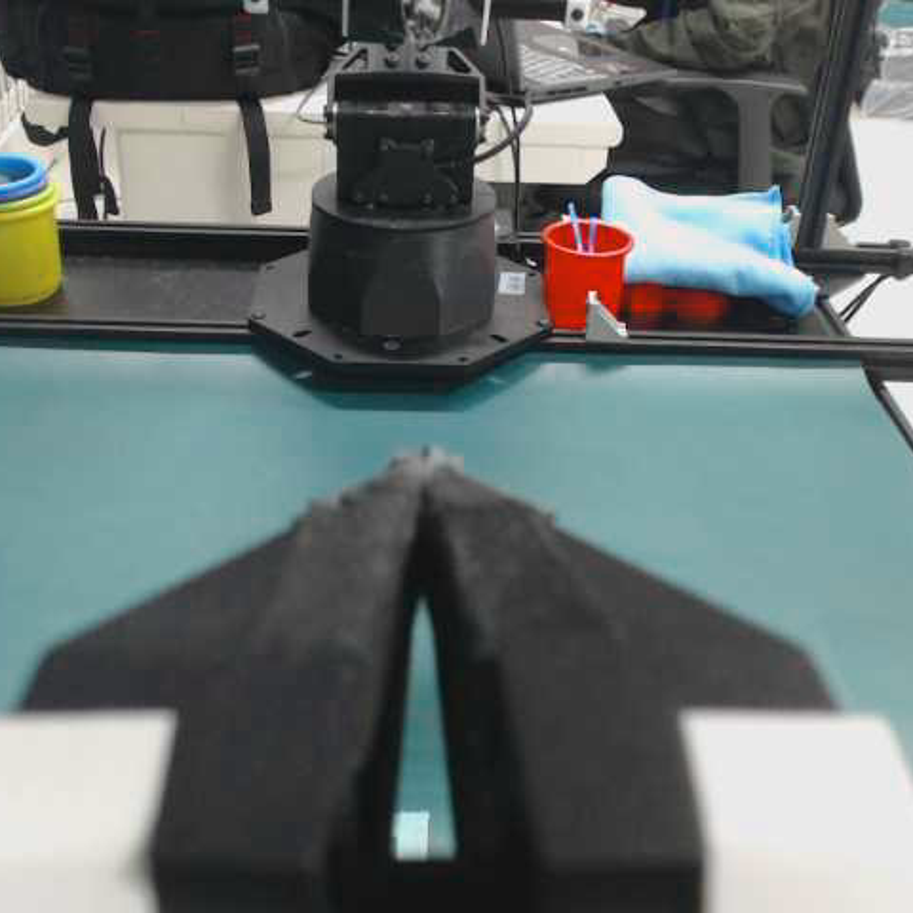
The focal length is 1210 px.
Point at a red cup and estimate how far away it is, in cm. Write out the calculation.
Location: (586, 271)
Opposite edges: (543, 273), (622, 273)
Apparent span = 622 - 543 = 79 px
Actual span ≈ 5.8 cm
Depth = focal length · actual span / apparent span = 1210 · 5.8 / 79 = 88.8 cm
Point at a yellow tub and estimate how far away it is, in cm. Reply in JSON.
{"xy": [0, 238], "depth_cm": 87.0}
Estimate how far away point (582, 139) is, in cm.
161.9
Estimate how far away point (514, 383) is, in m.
0.81
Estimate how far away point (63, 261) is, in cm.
98.4
